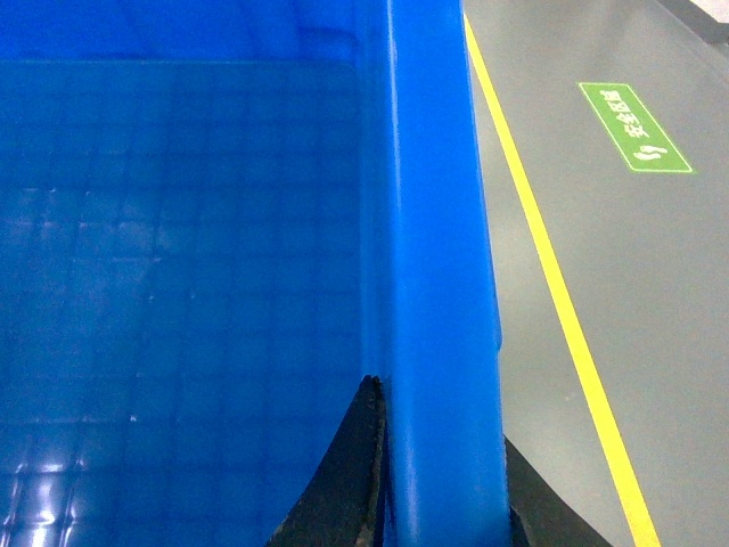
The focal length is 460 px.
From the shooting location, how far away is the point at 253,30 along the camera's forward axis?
265mm

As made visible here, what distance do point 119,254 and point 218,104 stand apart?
10.4 centimetres

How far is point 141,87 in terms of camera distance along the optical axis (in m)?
0.270

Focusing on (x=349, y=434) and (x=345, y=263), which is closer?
(x=349, y=434)

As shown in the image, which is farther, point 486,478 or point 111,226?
point 111,226

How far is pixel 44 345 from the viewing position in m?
0.222

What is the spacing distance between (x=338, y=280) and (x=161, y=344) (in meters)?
0.094

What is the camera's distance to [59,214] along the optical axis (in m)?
0.241

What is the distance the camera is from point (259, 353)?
228 mm

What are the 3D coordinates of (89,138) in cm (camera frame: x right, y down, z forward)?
(-16.1, -8.2, 25.5)

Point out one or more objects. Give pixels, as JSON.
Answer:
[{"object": "green sign", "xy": [633, 128]}]

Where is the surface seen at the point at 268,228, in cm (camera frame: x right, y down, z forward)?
(-5.7, -2.9, 24.5)

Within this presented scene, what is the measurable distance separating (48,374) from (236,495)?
10.7 cm

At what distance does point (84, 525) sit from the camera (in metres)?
0.204

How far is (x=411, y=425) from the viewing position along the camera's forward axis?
0.069m

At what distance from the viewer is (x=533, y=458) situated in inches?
44.04
